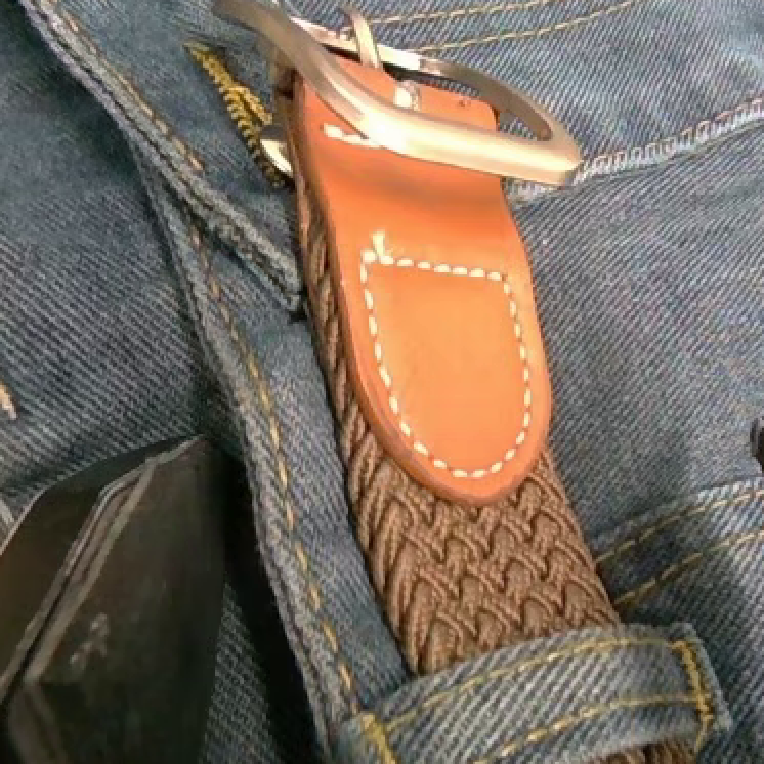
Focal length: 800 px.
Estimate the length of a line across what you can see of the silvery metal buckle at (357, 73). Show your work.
Physical span ≈ 5.2 cm
Edge pixels: (215, 6), (570, 175)
Apparent span = √((570 − 215)² + (175 − 6)²) = 393 px
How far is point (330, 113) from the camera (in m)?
0.098
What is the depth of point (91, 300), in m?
0.098
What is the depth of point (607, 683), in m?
0.081
